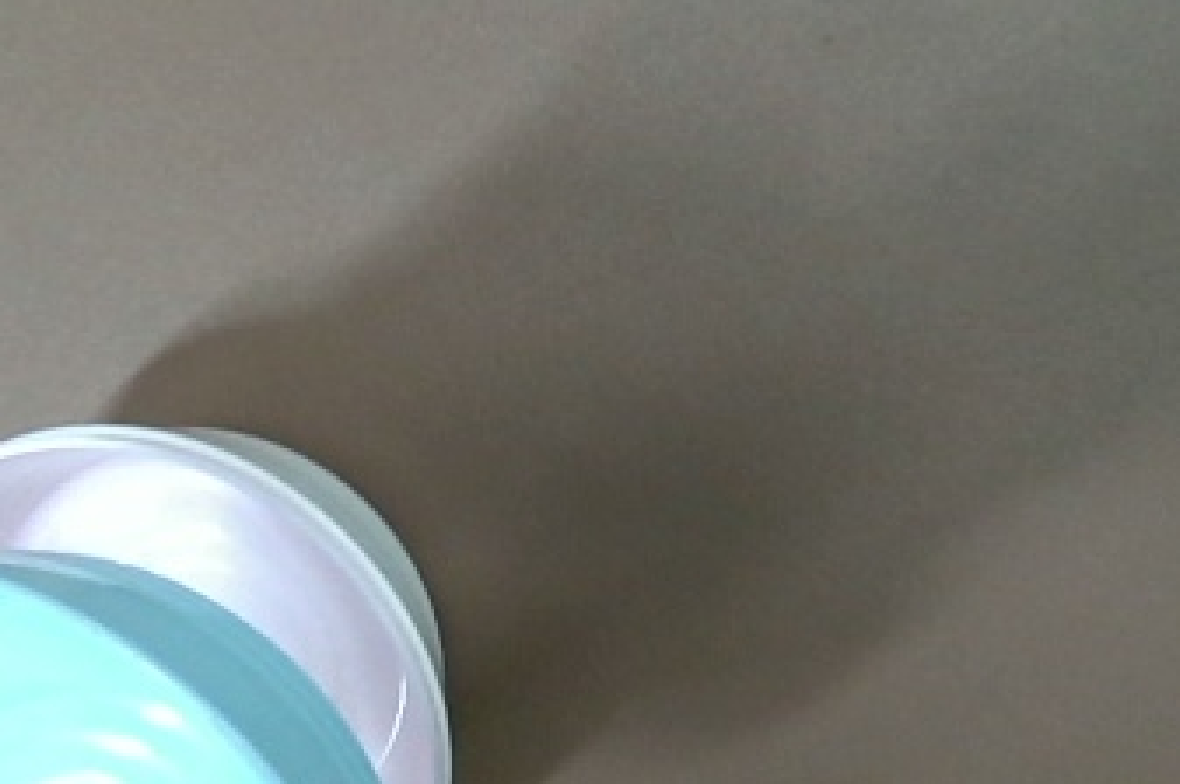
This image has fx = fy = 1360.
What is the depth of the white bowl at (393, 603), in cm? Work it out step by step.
True span ≈ 9.8 cm
Edge pixels: (2, 445), (446, 725)
Span in the image = √((446 - 2)² + (725 - 445)²) = 525 px
Depth = focal length × true span / span in the image = 1360 × 9.8 / 525 = 25.4 cm
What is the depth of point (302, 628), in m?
0.259
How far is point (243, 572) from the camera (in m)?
0.259
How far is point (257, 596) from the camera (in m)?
0.259
